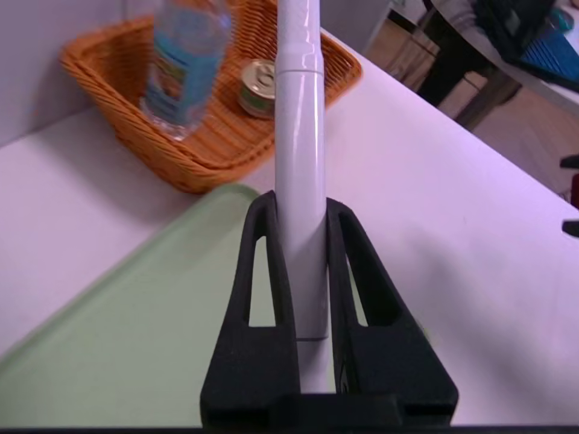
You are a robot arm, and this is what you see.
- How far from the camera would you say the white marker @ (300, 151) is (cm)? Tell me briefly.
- About 12.5 centimetres.
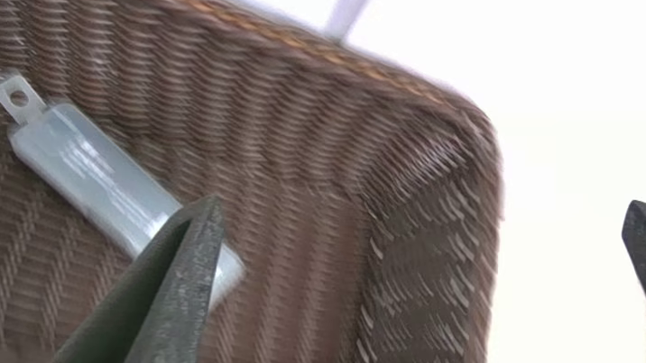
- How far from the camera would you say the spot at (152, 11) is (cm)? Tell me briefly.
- About 28.4 centimetres.
